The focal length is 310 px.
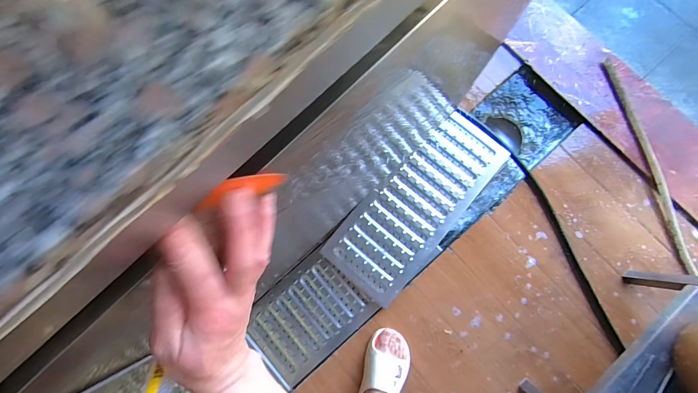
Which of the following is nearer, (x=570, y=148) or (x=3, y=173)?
(x=3, y=173)

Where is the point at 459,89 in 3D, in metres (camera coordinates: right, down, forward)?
(0.329, -0.319, 0.921)

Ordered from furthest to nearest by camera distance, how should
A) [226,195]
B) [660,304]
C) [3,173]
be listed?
[660,304] > [226,195] > [3,173]

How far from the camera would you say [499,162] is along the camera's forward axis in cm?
89.7

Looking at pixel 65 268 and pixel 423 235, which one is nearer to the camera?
pixel 65 268

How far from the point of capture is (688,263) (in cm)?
85.3

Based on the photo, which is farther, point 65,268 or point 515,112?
point 515,112

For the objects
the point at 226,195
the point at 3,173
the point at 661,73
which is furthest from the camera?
the point at 661,73

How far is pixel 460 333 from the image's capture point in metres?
0.864

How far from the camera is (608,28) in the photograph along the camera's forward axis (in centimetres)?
94.0

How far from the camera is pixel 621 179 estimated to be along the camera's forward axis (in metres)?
0.869

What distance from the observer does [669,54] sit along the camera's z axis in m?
0.941

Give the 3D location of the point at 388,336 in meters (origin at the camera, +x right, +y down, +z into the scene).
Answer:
(0.107, 0.379, 0.838)

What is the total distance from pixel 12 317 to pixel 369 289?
0.790 meters

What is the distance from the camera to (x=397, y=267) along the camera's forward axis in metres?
0.866

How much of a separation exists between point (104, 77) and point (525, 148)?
3.416 feet

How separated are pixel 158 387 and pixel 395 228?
2.346 feet

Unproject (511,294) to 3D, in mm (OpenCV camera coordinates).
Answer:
(457, 276, 869)

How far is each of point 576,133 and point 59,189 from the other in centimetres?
112.4

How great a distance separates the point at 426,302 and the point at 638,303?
1.892 feet

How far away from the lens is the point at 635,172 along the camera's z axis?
2.836 feet

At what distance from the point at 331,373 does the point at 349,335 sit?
11.5 cm

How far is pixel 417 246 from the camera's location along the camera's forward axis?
87.4 centimetres
